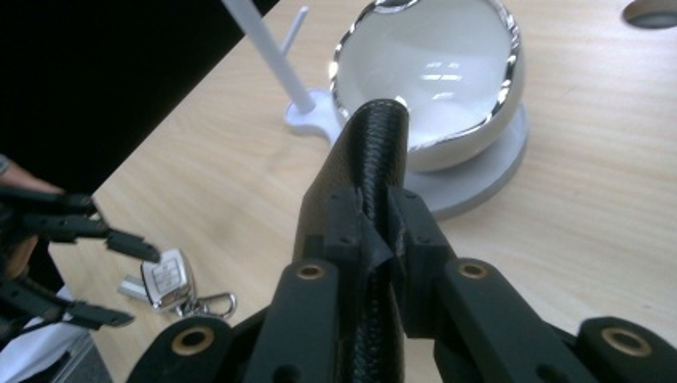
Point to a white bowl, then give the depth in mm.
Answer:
[431,72], 256 mm

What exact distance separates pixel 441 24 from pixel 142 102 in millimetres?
849

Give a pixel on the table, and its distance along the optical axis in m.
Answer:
(254, 201), 0.364 m

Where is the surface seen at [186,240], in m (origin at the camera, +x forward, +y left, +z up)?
(0.374, 0.164, -0.053)

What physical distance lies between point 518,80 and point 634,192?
105 mm

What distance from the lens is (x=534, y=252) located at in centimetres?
22.8

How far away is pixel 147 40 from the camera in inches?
33.04

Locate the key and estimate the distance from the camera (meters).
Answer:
[166,280], 0.318 meters

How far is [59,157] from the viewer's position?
776 millimetres

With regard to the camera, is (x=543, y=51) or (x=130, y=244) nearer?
(x=130, y=244)

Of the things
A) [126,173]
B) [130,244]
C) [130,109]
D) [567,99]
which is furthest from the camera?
[130,109]

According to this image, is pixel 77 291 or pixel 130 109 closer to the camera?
pixel 77 291

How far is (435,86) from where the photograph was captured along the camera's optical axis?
0.839ft

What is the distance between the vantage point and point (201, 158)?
0.449m

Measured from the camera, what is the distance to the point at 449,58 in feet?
0.816

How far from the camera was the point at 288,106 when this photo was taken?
409mm

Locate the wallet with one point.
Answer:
(368,152)

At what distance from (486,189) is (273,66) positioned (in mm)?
230

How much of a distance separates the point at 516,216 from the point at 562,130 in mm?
84

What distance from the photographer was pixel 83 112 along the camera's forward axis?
783 mm

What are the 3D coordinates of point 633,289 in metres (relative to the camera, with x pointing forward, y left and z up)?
(0.196, -0.168, -0.056)
